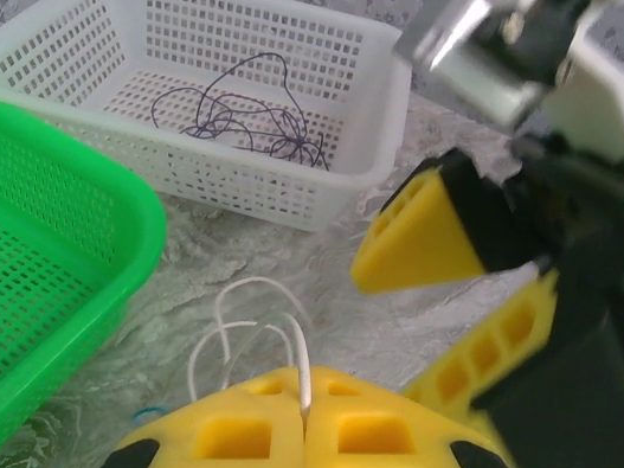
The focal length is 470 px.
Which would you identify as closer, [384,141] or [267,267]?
[384,141]

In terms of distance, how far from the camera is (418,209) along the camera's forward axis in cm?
20.9

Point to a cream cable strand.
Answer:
(302,361)

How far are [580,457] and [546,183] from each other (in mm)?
84

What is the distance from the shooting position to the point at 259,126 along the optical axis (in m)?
0.506

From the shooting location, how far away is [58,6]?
42.8cm

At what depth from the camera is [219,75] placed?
0.542 metres

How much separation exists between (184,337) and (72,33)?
0.330 meters

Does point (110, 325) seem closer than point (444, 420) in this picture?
No

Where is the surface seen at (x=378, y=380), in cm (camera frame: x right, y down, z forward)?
(4.9, 10.8, 34.6)

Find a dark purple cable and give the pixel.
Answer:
[245,116]

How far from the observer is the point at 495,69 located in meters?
0.127

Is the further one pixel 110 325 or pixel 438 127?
pixel 438 127

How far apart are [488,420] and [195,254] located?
315 millimetres

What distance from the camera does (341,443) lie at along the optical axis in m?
0.071

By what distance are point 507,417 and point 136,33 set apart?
559mm

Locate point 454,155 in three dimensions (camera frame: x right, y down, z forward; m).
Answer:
(0.063, -0.035, 0.208)

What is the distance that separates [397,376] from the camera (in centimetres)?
35.1

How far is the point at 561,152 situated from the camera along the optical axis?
168 millimetres
